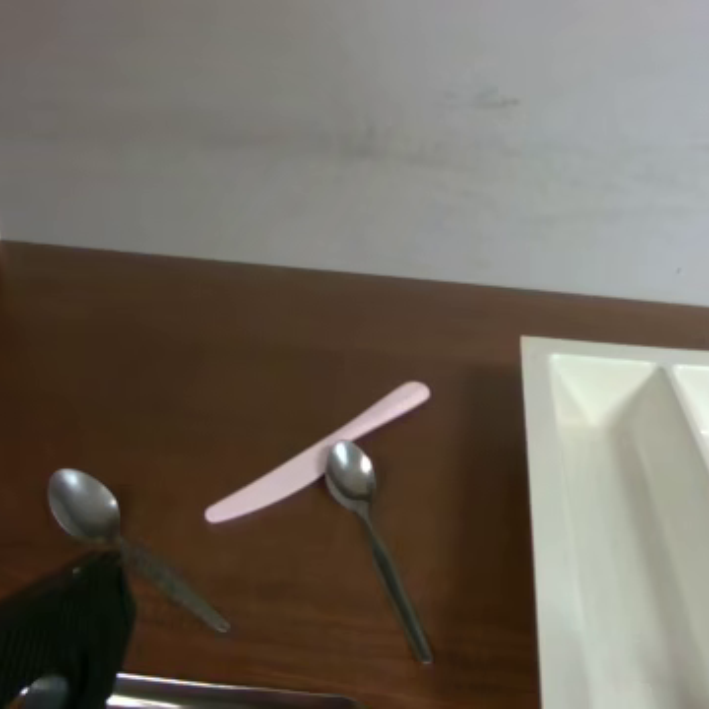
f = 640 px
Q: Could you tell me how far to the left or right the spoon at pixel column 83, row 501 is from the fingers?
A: From here, 7.0in to the left.
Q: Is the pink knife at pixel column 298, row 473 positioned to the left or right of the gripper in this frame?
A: Confirmed: left.
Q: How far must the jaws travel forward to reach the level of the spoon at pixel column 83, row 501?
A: Around 7.2in to go.
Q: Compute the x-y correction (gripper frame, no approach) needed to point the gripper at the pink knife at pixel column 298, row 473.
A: The gripper should go 3.2in to the left and 6.0in down.
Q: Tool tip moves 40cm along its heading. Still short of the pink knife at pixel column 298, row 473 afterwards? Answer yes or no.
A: No.
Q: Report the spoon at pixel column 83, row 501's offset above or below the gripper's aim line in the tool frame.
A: The up/down move of the end effector in its own frame that lines it up with the spoon at pixel column 83, row 501 is 5.3in down.
